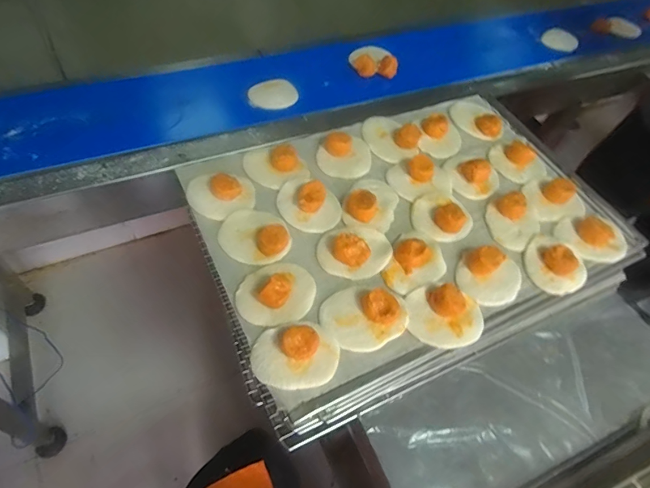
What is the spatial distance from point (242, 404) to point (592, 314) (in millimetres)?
918

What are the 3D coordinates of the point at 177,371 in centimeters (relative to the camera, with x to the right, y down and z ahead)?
(-44.7, 38.7, 128.6)

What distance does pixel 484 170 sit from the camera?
2.259 ft

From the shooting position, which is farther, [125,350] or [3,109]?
[125,350]

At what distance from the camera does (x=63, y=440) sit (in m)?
1.169

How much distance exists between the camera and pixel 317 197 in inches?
24.46

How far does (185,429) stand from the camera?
1224mm

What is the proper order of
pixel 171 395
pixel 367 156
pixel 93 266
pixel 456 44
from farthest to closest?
pixel 93 266 > pixel 171 395 > pixel 456 44 > pixel 367 156

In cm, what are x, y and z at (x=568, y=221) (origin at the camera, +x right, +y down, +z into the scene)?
(37.9, -3.5, 68.6)

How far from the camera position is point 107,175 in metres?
0.685

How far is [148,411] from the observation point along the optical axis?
123.6 centimetres

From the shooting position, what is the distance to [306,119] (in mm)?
821

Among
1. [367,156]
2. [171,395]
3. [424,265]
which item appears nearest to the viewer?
[424,265]

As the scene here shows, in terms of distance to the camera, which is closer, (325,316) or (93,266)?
(325,316)

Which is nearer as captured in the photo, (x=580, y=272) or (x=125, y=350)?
(x=580, y=272)

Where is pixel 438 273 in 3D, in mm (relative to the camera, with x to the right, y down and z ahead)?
(156, 41, 599)

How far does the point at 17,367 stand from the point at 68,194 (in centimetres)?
75.0

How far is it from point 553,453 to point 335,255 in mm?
390

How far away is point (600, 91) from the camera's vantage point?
1112 mm

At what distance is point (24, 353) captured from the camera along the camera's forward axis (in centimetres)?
117.1

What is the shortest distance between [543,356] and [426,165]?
0.339 metres

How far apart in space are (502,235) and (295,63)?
1.847 feet

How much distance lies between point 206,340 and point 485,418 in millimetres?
928
